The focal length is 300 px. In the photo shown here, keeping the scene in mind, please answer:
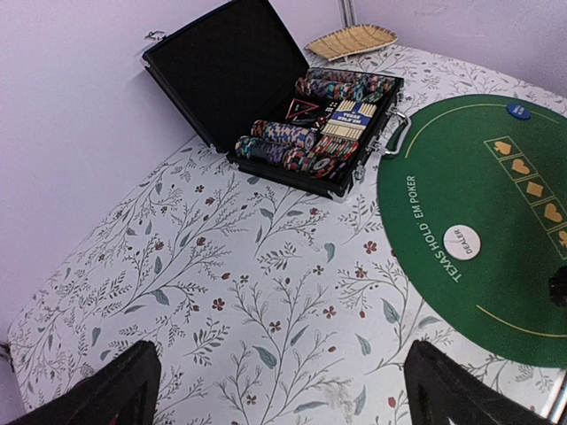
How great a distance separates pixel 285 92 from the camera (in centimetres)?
55.3

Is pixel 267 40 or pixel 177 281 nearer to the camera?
pixel 177 281

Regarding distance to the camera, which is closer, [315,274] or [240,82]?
[315,274]

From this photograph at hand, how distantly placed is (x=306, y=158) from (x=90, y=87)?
0.369 meters

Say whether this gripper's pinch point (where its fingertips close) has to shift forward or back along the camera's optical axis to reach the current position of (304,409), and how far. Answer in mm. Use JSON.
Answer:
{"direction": "forward", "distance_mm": 162}

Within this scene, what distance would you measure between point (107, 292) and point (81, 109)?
300 mm

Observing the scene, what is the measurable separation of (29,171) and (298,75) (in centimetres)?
53.3

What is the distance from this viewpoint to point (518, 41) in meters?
0.457

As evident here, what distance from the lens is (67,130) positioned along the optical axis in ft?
1.317

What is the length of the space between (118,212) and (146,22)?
13.78 inches

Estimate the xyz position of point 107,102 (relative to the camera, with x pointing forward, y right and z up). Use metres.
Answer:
(0.434, -0.295, 0.181)

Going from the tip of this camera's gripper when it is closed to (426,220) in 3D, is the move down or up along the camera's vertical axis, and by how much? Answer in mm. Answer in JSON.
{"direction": "up", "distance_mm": 36}

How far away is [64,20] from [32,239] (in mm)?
375

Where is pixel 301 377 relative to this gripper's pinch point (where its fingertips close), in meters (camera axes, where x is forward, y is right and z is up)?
(0.184, 0.021, -0.122)

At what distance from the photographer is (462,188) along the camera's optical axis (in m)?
0.360

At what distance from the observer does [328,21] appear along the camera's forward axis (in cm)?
72.2

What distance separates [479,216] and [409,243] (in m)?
0.104

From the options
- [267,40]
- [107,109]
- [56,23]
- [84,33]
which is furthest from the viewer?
[267,40]

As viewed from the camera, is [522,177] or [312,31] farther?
[312,31]

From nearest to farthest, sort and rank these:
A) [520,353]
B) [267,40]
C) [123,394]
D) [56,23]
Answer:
1. [123,394]
2. [520,353]
3. [56,23]
4. [267,40]

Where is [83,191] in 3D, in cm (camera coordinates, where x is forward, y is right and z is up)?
(46.7, -35.8, 3.1)

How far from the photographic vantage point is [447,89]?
0.501 metres

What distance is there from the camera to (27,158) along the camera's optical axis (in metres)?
0.364

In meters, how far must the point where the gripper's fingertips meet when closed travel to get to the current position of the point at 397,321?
0.239

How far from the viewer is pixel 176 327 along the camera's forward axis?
1.138 feet

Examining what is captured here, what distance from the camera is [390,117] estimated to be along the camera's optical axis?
1.569ft

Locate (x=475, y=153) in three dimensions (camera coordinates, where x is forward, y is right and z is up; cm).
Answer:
(38.9, 29.4, 8.3)
